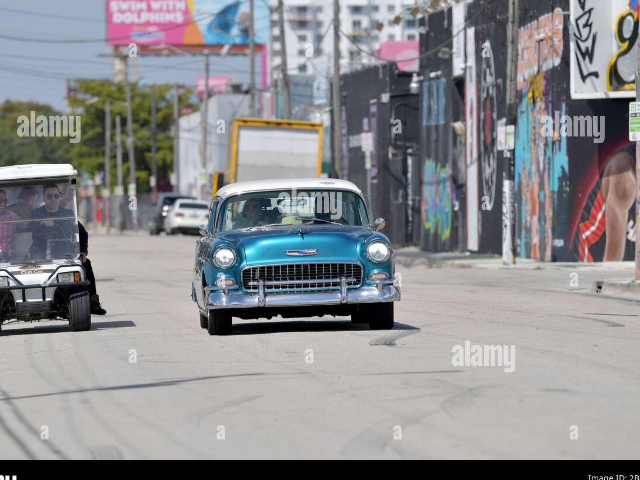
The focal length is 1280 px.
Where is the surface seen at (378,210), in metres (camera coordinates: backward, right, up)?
(-44.32, 2.03, 1.01)

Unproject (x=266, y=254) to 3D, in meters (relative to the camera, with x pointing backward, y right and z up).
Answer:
(-13.49, -0.56, -0.15)

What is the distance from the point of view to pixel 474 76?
35317mm

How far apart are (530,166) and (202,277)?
18.2 metres

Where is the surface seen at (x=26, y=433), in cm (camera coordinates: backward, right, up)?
(-850, -195, -129)

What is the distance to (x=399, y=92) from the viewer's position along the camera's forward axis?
43.2 metres

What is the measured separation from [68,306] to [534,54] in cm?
1798

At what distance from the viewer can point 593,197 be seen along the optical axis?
28230 millimetres

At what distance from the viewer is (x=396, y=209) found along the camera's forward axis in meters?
43.4

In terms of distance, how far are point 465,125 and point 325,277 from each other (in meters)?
23.4

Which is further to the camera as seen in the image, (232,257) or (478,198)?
(478,198)

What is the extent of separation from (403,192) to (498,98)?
405 inches

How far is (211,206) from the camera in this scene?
1568 centimetres

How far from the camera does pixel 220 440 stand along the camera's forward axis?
25.9ft

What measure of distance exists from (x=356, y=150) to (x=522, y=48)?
17.3 meters

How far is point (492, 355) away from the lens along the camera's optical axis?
11473mm

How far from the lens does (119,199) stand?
7883 centimetres

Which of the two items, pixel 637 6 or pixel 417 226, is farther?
pixel 417 226

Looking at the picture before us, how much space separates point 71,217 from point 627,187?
1574 cm

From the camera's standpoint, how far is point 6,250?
1561 centimetres

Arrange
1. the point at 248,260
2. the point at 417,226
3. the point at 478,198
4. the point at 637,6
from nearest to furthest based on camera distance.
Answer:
the point at 248,260
the point at 637,6
the point at 478,198
the point at 417,226

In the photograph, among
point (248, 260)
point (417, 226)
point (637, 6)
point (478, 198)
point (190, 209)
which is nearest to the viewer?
point (248, 260)

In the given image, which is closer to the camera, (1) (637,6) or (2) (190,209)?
(1) (637,6)
